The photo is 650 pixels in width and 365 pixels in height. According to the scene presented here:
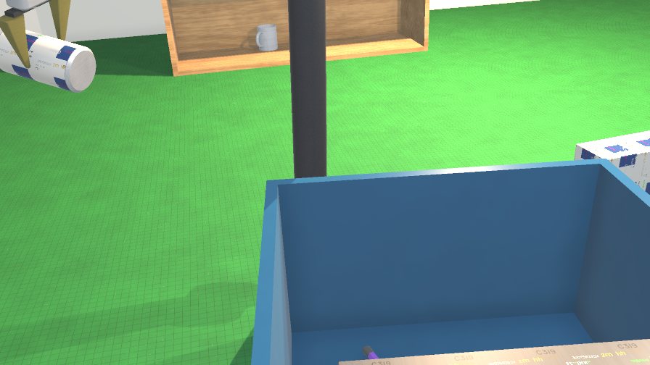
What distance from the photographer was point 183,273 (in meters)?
0.90

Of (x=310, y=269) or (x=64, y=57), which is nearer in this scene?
(x=310, y=269)

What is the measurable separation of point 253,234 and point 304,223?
32.1 centimetres

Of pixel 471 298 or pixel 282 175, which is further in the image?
pixel 282 175

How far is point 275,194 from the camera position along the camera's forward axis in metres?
0.65

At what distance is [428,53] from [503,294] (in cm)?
138.9

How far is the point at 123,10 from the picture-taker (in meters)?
2.44

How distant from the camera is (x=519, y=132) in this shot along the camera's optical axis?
53.01 inches

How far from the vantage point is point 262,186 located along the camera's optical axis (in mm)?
1158

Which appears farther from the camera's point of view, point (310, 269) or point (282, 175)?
point (282, 175)

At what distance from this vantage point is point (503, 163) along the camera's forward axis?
1202 mm

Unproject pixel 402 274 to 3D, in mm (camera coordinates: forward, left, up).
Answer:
(733, -97, -115)

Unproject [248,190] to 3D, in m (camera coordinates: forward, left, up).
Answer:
(1.147, 0.150, -0.015)

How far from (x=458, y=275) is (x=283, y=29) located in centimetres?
161.3

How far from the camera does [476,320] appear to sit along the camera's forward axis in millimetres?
770

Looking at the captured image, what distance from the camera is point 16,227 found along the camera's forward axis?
1055 mm

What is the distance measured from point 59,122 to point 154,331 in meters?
0.97
